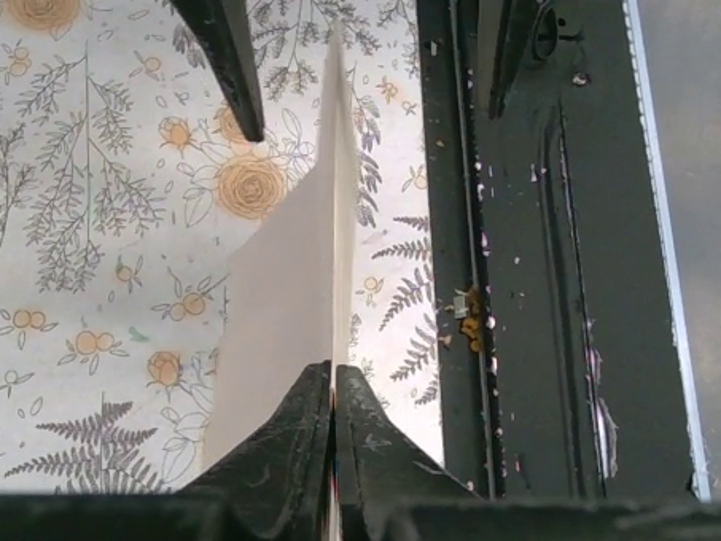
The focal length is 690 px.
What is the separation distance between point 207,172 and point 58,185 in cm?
8.4

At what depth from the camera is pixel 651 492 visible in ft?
1.297

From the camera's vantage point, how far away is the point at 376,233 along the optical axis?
1.352 feet

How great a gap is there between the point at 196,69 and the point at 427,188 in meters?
0.161

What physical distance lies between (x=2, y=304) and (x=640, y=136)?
15.96 inches

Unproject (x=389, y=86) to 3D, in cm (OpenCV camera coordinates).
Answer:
(1.8, -11.6, 44.0)

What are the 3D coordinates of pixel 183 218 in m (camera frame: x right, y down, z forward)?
(-0.102, -0.030, 0.393)

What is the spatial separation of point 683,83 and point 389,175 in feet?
0.734

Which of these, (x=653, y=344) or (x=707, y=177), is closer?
(x=653, y=344)

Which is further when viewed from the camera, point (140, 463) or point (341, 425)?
point (140, 463)

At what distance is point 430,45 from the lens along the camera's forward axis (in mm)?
469

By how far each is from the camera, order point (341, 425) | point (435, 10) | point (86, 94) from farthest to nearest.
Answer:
point (435, 10) > point (86, 94) > point (341, 425)

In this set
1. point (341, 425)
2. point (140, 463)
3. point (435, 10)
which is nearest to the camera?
point (341, 425)

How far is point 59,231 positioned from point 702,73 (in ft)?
1.427

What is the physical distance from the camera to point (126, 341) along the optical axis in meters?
0.369

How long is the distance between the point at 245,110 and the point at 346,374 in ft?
0.319

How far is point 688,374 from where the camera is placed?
420 mm

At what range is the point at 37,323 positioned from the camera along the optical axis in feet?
1.191

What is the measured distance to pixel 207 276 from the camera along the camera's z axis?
0.387m

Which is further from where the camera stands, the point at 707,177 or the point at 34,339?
the point at 707,177

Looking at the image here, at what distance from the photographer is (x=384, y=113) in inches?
17.11

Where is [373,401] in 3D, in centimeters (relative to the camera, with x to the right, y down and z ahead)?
(0.2, 2.2, 11.5)

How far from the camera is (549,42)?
464mm
